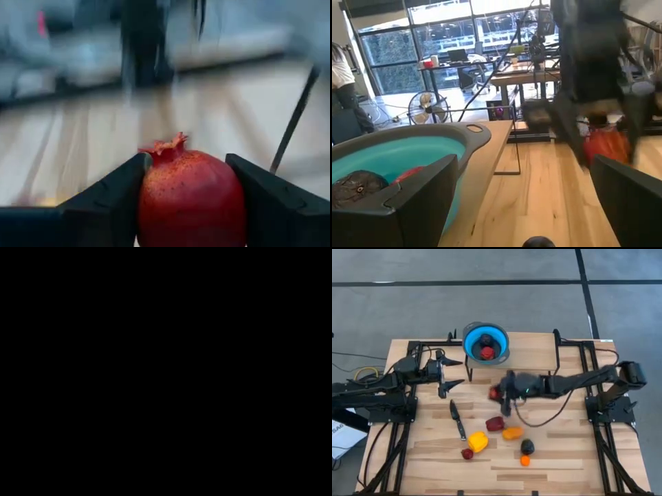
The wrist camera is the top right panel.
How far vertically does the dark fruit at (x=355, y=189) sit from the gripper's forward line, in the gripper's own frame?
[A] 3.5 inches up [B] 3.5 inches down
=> B
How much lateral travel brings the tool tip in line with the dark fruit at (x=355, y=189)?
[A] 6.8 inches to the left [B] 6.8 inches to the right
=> A
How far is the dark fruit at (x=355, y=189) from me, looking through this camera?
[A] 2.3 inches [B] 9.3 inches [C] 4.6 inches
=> B
